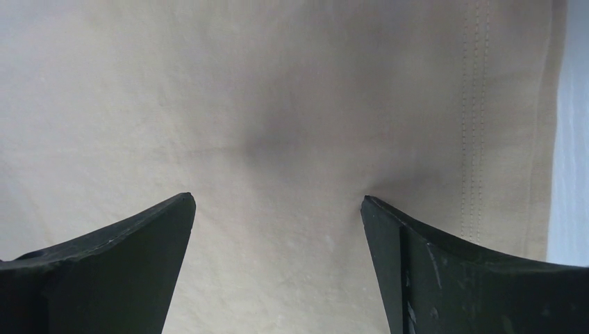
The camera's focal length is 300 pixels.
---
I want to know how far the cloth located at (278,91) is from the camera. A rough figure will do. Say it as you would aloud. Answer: Fifteen centimetres
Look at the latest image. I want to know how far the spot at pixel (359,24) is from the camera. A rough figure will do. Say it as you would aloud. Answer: Twelve centimetres
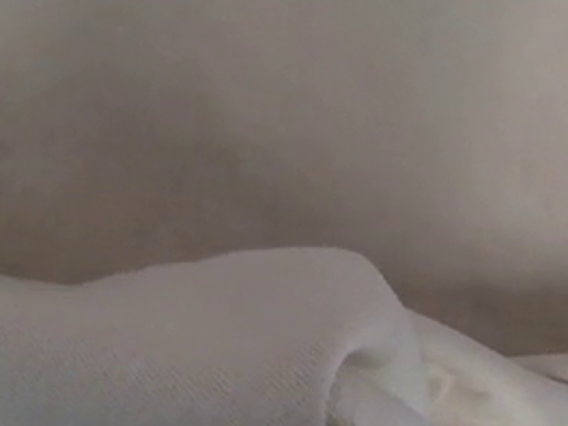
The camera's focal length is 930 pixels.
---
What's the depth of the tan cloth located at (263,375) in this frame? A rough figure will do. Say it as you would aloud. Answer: Thirteen centimetres
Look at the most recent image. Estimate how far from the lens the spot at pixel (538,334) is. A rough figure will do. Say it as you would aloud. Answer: Twenty-seven centimetres
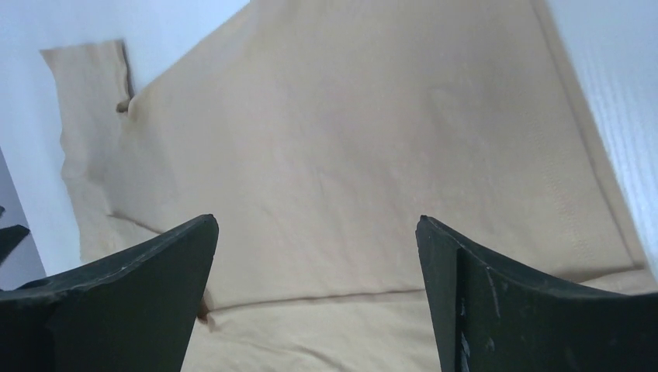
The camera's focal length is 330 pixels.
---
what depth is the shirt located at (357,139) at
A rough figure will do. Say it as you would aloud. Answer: Twenty-six centimetres
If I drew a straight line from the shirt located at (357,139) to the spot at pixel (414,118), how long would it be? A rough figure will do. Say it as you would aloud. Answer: Five centimetres
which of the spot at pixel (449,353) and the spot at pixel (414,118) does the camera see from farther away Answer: The spot at pixel (414,118)
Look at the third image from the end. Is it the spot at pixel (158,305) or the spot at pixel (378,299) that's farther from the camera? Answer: The spot at pixel (378,299)
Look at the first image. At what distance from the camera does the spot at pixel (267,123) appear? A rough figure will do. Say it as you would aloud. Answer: Fifteen centimetres
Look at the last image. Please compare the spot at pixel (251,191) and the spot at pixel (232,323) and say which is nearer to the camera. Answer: The spot at pixel (251,191)
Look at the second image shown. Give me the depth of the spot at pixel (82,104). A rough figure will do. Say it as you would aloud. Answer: Twenty-two centimetres
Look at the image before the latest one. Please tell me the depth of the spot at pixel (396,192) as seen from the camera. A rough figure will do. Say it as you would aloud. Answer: Twenty-four centimetres
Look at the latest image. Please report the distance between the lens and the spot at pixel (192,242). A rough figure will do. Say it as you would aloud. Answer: Twelve centimetres
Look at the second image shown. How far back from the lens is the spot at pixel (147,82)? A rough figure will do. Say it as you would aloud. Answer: Twenty-two centimetres
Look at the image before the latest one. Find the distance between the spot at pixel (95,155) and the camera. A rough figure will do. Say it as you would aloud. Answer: Twenty-two centimetres
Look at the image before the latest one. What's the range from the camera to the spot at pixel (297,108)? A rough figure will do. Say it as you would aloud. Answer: Twenty-three centimetres
